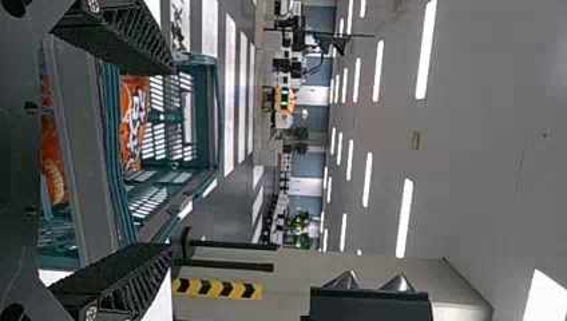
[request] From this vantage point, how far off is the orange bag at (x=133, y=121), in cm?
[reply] About 38.8 cm.
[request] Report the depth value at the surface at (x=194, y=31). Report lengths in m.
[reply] About 2.723 m.
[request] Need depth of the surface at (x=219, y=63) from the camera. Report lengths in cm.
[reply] About 360.4 cm.
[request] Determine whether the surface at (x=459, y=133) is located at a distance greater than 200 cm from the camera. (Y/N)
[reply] Y.
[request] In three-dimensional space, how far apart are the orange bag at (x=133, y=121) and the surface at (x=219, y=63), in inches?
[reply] About 136.3 in.
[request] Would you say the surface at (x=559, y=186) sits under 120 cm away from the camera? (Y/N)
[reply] N.
